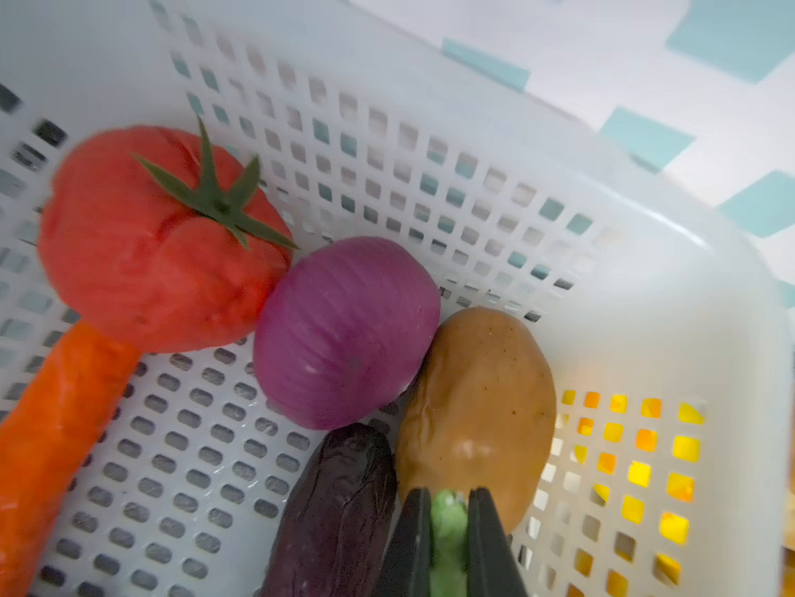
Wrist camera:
**Width of the purple onion at [348, 320] please. [m]**
0.068

**Along the viewing direction, how far away is the dark eggplant at [338, 514]? [m]**
0.123

